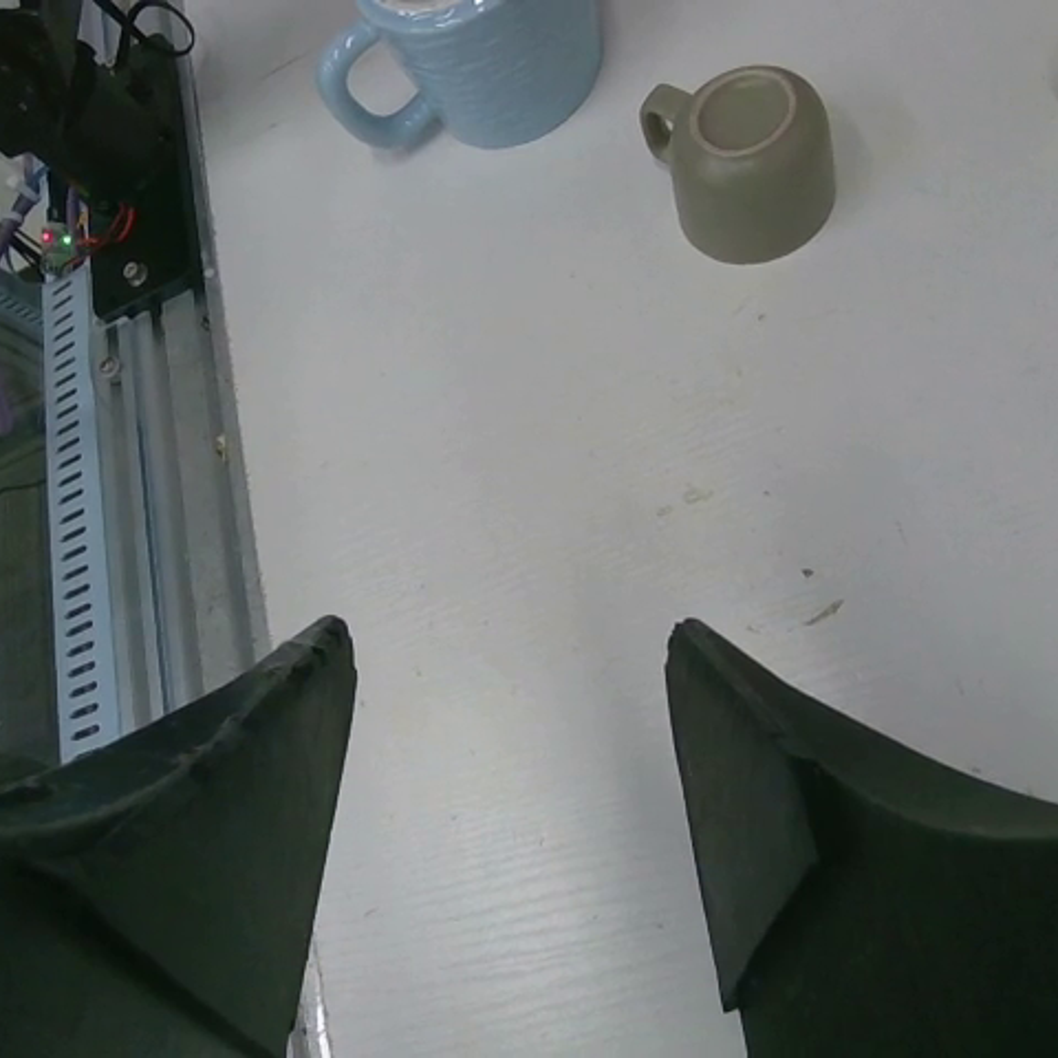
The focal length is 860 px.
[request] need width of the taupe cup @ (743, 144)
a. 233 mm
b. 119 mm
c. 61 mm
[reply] c
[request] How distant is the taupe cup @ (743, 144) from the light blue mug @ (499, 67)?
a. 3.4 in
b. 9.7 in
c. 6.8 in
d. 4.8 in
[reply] d
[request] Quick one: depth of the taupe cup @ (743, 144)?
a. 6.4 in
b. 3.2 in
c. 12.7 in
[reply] c
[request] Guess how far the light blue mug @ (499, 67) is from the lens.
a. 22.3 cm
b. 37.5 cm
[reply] b
